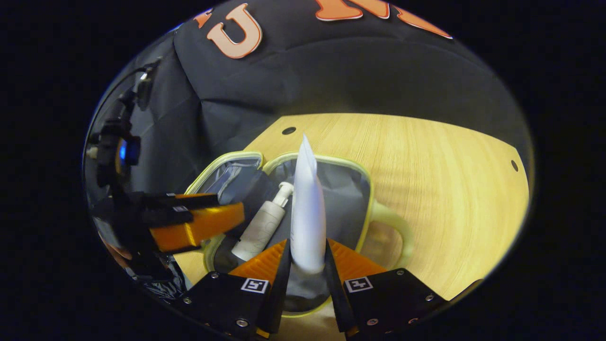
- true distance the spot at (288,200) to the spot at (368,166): 196 mm
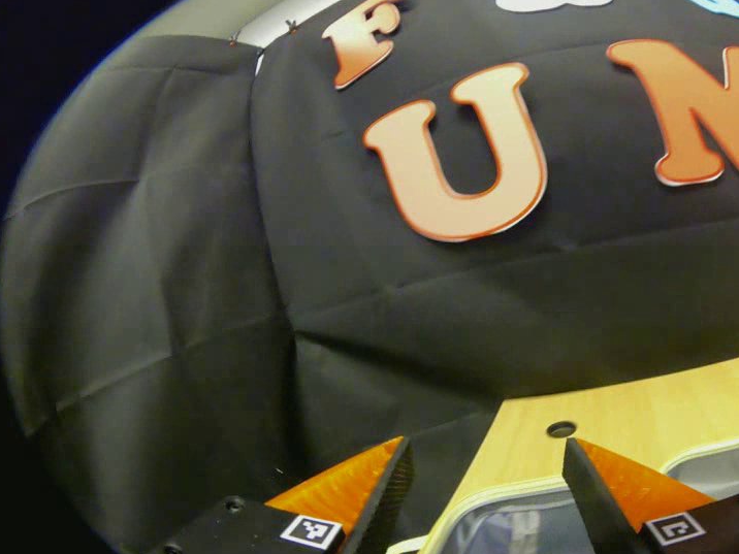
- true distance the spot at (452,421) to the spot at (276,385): 412 mm
